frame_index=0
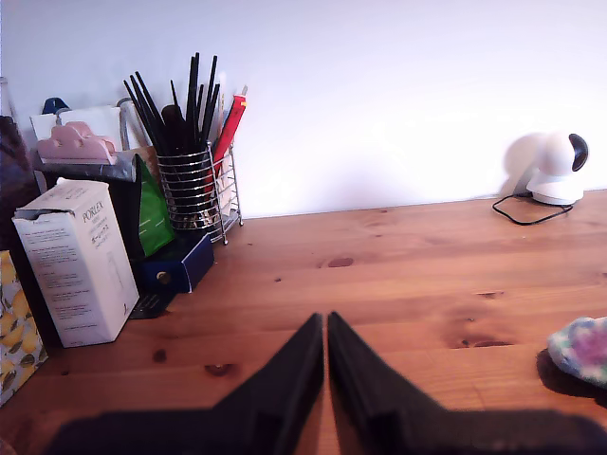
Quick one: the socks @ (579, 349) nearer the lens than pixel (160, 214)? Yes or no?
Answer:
Yes
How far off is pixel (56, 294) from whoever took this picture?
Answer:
About 43.8 cm
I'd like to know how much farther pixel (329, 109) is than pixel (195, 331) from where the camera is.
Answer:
About 25.5 cm
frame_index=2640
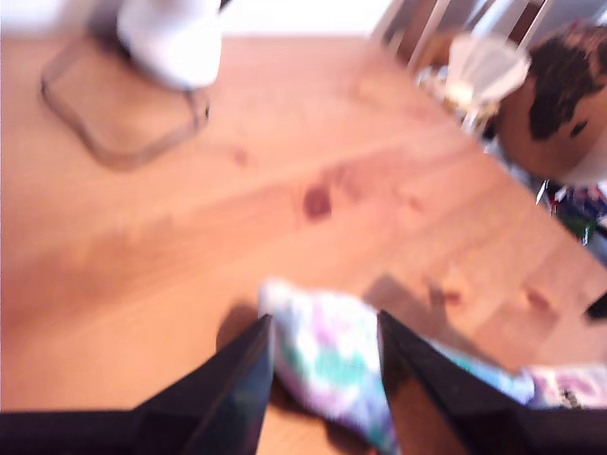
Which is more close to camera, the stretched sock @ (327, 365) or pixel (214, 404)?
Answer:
Pixel (214, 404)
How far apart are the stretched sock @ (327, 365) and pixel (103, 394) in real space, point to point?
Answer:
About 11.0 cm
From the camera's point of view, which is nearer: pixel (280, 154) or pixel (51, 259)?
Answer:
Pixel (51, 259)
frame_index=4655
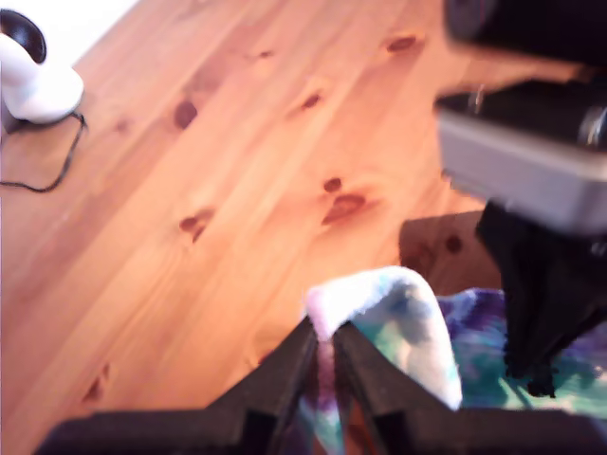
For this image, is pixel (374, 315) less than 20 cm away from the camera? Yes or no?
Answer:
Yes
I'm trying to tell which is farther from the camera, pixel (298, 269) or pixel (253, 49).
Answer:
Pixel (253, 49)
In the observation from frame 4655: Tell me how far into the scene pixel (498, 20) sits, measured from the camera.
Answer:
About 15.1 cm
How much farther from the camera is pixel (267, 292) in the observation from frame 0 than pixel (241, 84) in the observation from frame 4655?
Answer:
9.4 cm
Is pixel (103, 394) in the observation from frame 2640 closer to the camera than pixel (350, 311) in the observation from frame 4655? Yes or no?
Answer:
No
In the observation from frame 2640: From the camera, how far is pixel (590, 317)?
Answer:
About 22.6 cm
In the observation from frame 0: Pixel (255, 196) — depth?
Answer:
About 80.0 cm
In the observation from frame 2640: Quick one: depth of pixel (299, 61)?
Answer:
About 48.4 cm
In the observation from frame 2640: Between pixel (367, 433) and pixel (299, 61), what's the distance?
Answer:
About 39.4 cm
